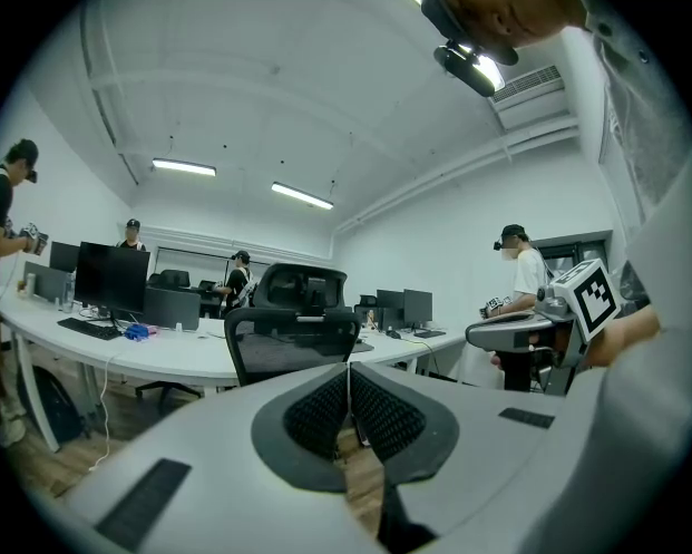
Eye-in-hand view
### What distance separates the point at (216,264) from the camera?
3.43 meters

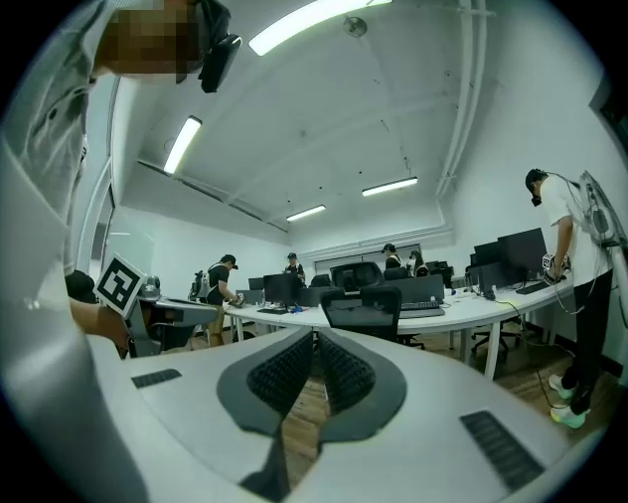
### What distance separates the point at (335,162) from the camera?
2.97 meters

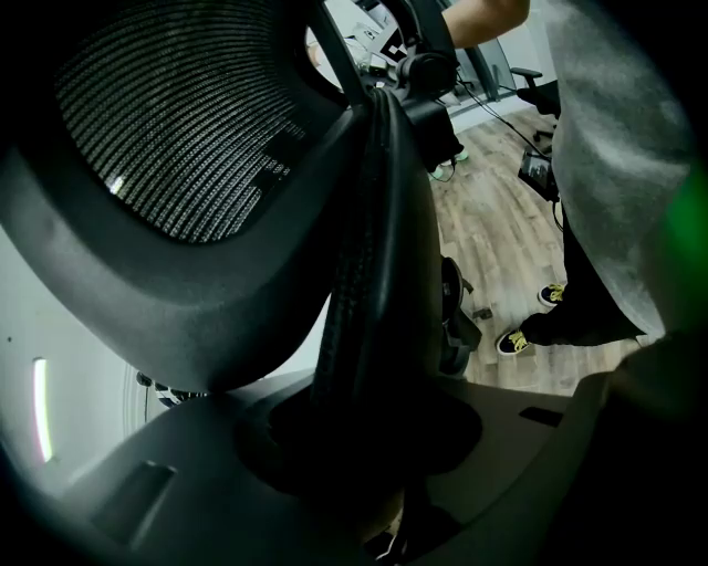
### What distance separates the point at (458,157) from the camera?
1.19 meters

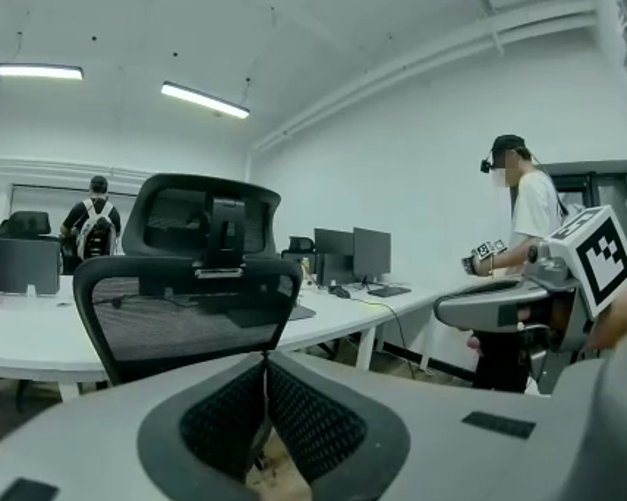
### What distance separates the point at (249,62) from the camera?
2.31 meters

